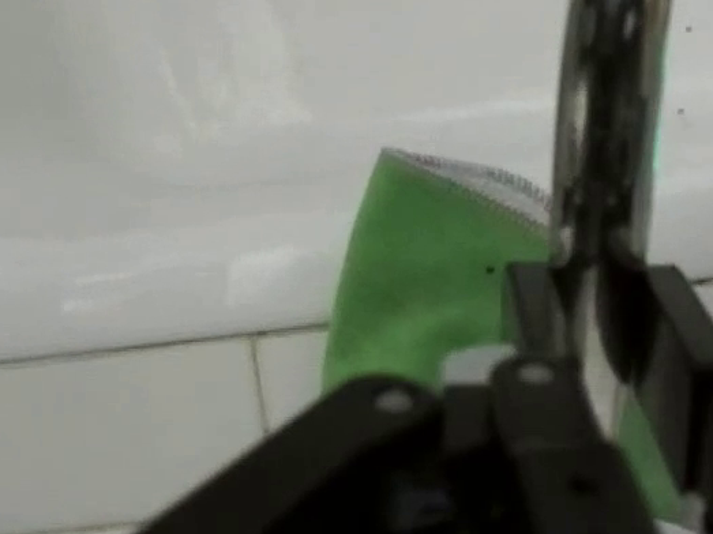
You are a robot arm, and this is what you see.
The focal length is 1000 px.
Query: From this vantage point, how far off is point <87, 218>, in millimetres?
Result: It's about 328 mm away.
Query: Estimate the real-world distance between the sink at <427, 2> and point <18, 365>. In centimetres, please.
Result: Best guess: 26.7 cm.
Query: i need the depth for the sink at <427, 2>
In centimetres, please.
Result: It's roughly 48.0 cm from the lens.
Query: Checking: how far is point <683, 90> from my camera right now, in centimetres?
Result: 45.9 cm or so.
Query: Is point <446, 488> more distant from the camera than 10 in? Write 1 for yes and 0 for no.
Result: 0
